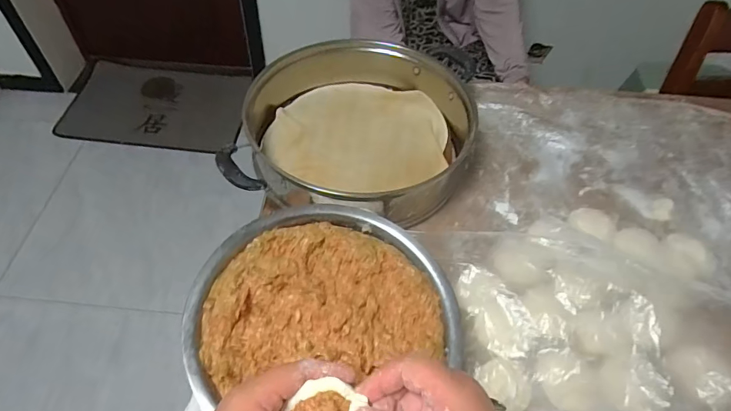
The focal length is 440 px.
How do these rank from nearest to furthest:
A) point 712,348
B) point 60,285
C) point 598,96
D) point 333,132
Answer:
point 712,348
point 333,132
point 598,96
point 60,285

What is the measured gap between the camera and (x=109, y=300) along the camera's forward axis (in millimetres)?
1353

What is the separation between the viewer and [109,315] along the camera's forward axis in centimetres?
131.0

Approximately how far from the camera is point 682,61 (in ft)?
3.390

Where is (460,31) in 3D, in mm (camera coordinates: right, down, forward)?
(249, -461, 1195)

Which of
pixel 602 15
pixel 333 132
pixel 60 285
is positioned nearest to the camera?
pixel 333 132

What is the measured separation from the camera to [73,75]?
190.5cm

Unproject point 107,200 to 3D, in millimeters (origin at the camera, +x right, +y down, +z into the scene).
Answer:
(-923, -18, 1524)

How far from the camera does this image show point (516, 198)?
0.658 m

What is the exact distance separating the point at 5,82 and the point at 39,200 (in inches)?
25.10

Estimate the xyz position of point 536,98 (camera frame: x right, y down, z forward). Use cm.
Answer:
(30.3, -19.0, 80.8)

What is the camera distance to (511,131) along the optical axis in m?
0.763

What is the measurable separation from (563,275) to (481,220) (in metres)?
0.141

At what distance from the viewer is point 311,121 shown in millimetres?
723

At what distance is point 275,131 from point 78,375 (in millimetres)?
1044

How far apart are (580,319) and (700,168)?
0.396 m

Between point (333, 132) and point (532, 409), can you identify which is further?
point (333, 132)

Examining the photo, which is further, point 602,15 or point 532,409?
point 602,15

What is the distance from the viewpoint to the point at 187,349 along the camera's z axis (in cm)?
39.0

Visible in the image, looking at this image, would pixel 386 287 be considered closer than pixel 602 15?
Yes

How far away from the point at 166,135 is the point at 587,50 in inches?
66.95

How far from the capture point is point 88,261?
1.408m

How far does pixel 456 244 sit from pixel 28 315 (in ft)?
4.664
